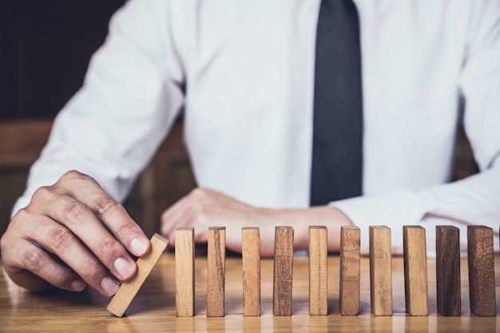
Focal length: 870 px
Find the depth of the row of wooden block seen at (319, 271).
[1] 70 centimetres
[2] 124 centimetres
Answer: [1] 70 centimetres
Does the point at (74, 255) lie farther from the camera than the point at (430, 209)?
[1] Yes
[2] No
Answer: [2] No
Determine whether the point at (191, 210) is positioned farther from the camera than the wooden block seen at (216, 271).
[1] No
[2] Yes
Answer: [2] Yes
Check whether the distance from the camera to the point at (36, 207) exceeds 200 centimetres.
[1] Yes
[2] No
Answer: [2] No
